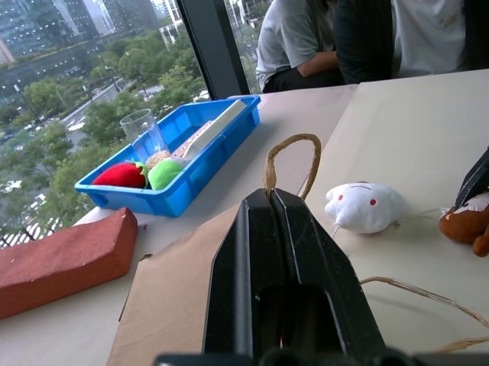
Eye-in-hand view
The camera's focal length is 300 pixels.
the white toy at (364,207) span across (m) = 0.054
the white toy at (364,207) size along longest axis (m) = 0.082
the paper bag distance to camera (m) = 0.198
